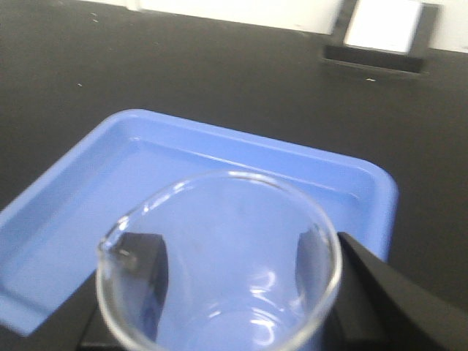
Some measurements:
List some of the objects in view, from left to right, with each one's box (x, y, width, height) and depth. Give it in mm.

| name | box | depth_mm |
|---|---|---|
| blue plastic tray | [0, 110, 397, 225] | 346 |
| black frame | [323, 0, 116, 73] | 563 |

